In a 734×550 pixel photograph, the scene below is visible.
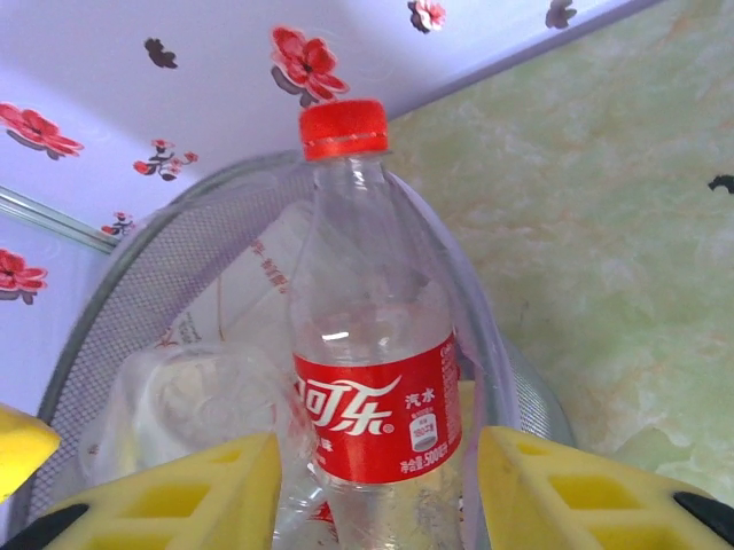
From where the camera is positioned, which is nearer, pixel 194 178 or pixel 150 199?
pixel 194 178

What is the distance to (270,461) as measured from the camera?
85mm

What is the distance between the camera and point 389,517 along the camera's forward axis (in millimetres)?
160

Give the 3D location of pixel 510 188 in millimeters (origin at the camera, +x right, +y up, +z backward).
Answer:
(146, 91, -463)

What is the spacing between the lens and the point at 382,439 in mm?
148

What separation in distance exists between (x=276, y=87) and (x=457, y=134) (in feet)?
0.796

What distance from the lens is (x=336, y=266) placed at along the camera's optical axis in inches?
6.03

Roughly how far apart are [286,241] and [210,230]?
7.2 cm

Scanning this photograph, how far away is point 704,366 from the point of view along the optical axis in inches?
12.71

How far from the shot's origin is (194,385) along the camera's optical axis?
0.626ft

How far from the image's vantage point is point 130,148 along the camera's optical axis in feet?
2.229

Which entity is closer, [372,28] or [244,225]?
[244,225]

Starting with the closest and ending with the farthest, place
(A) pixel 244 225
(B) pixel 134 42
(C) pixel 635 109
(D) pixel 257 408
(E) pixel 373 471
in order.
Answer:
(E) pixel 373 471 < (D) pixel 257 408 < (A) pixel 244 225 < (C) pixel 635 109 < (B) pixel 134 42

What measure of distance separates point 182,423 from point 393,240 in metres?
0.123

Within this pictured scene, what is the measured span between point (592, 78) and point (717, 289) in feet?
0.823

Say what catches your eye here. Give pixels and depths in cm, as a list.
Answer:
- bottle (373,390): 14.4 cm
- bin (126,309): 26.5 cm

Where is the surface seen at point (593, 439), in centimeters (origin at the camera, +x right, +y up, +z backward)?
(17.3, -12.7, -34.3)

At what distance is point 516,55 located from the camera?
527 millimetres
